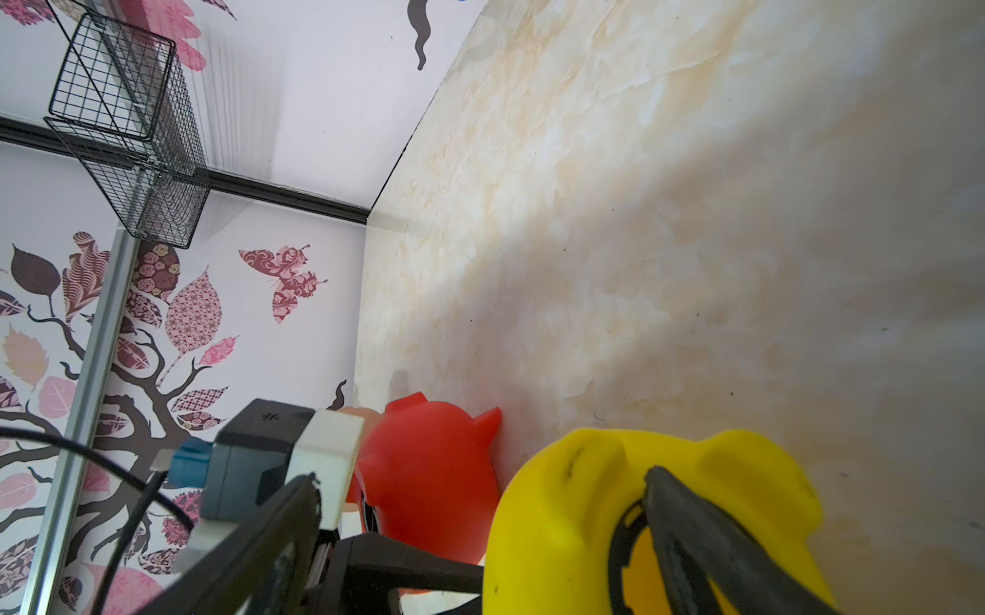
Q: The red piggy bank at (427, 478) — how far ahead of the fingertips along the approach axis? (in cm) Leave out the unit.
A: 8.5
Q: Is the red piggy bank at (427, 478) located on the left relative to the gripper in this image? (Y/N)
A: Y
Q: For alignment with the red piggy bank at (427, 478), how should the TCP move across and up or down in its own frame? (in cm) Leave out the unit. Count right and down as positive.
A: (-3.5, 10.8)
